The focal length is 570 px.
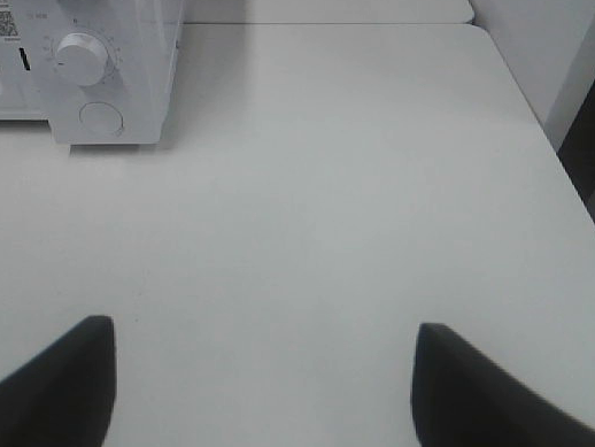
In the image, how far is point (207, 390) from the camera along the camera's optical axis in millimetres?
362

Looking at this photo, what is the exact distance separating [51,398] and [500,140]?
1.715 feet

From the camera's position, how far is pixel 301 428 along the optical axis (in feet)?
1.142

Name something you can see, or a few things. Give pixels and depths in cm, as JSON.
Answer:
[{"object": "button", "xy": [100, 120], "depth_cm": 48.4}]

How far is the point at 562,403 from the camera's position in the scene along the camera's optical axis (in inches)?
14.50

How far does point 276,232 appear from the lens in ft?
1.492

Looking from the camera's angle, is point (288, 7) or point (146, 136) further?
point (288, 7)

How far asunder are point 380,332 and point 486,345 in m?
0.069

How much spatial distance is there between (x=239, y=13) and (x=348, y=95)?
8.22 inches

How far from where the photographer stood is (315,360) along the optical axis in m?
0.379

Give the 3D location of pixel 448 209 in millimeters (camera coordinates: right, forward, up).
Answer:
(124, 480, 12)

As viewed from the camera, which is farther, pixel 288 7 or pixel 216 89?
pixel 288 7

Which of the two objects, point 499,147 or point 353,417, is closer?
point 353,417

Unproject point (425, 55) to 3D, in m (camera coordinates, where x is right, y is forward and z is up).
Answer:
(0.141, 0.639, 0.185)

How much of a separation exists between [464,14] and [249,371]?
53.3 centimetres

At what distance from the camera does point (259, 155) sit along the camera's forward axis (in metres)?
0.518

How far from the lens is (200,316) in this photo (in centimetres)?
39.8

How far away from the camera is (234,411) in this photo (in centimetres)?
35.3
